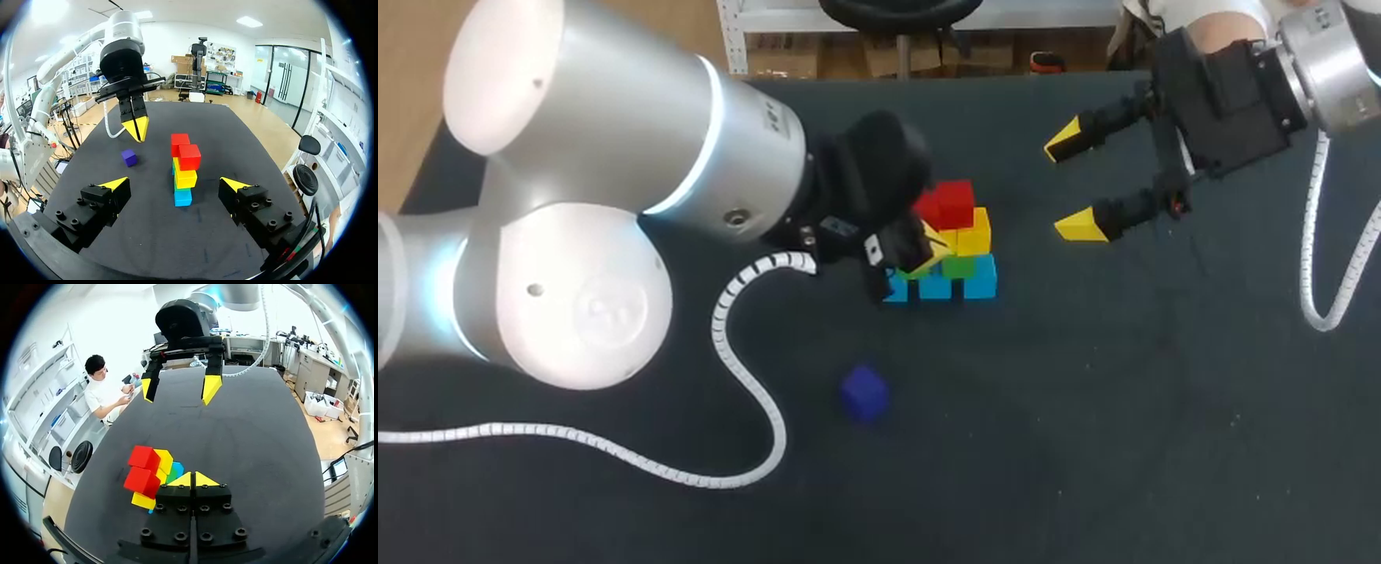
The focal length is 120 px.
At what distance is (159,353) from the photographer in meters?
0.185

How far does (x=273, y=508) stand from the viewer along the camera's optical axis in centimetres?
15.0

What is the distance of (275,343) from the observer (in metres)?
1.634

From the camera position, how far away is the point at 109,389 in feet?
3.603

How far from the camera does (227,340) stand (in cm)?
191.0

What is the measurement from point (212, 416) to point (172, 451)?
14.8cm

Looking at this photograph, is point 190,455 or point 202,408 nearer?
point 190,455

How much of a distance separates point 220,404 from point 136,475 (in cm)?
31.2

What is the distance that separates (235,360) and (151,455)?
2.533m

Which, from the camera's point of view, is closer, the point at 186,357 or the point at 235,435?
the point at 186,357

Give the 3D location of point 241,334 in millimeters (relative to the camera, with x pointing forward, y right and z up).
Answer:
(1814, 975, 1878)

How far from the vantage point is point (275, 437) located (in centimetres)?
25.2

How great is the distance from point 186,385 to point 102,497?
1.652 ft

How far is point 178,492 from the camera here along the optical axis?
0.229ft

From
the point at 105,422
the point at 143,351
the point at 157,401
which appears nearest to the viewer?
the point at 157,401

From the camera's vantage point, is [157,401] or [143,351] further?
[143,351]

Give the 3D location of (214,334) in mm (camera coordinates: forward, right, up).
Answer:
(2116, 471, 2032)

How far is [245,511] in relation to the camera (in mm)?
164

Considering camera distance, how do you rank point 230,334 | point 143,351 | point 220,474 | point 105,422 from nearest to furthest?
point 220,474
point 105,422
point 230,334
point 143,351

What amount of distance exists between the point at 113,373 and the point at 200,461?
2275 millimetres

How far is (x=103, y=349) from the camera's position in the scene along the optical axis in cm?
135.5

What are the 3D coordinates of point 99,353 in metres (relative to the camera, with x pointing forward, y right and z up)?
(1.309, -1.533, 1.216)

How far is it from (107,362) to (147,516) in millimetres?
2311
